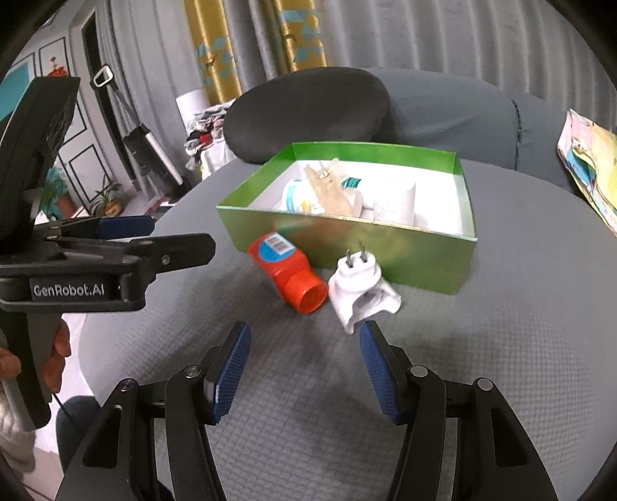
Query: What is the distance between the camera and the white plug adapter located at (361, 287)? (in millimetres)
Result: Maybe 166 mm.
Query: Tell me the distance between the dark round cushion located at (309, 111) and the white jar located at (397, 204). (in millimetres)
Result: approx 308 mm
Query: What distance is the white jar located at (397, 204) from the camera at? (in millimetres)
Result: Looks like 197 mm.
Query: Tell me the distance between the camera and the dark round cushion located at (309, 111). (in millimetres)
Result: Close to 383 mm.
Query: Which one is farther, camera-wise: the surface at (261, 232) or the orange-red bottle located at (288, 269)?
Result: It would be the surface at (261, 232).
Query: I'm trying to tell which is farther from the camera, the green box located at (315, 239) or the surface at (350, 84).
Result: Looks like the surface at (350, 84).
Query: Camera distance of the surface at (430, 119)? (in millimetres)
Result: 403 mm or so.
